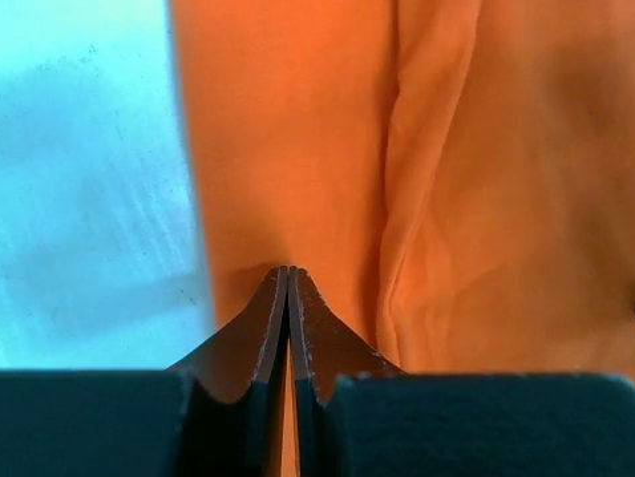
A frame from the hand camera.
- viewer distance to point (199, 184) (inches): 5.9
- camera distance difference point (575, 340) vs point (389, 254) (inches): 1.2
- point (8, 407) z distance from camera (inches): 1.2
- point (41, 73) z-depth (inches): 5.3
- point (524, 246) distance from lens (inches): 7.2
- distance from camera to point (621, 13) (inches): 7.3
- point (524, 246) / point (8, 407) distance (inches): 7.0
